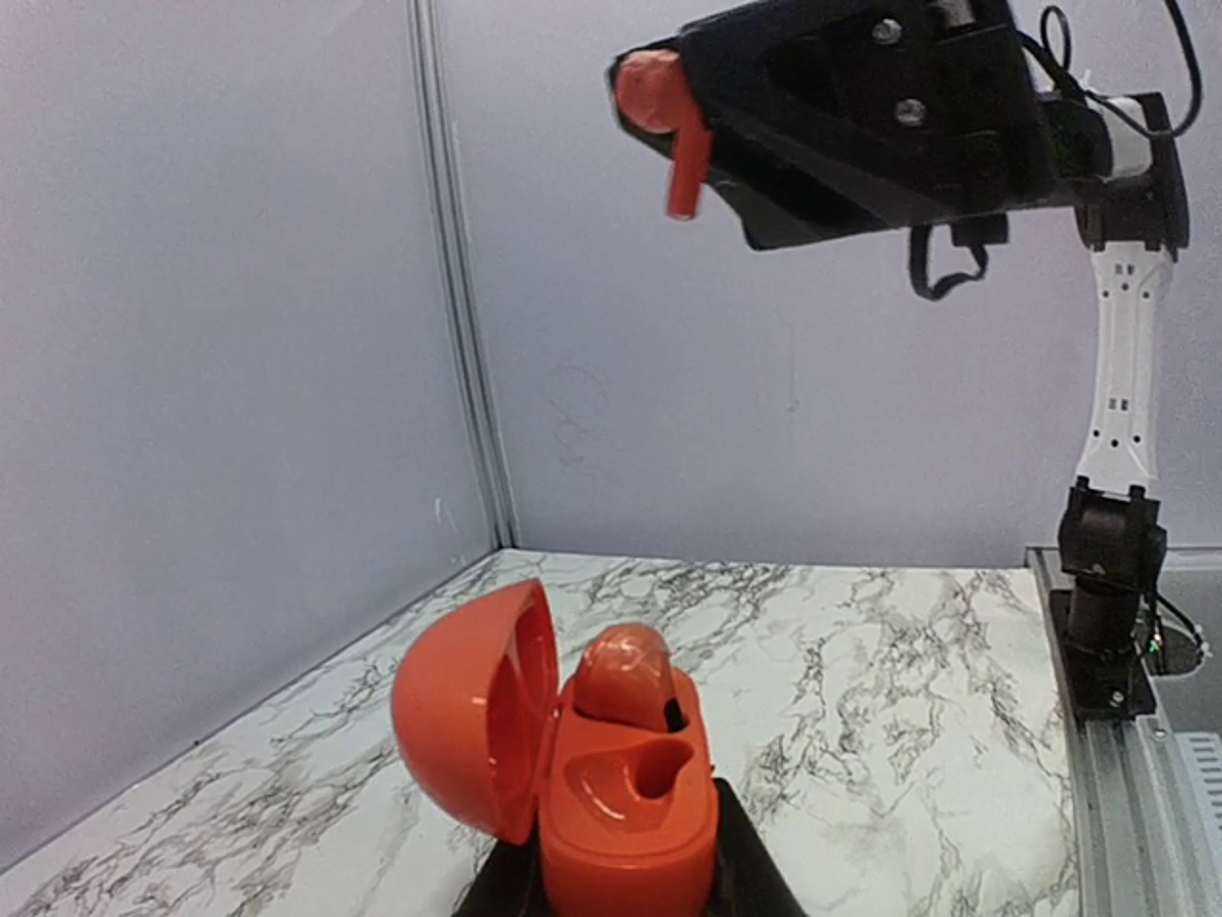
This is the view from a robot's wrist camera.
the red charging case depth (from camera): 6.9 cm.
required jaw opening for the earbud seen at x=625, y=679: 1.3 cm.
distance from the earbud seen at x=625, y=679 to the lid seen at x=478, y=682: 2.3 cm.
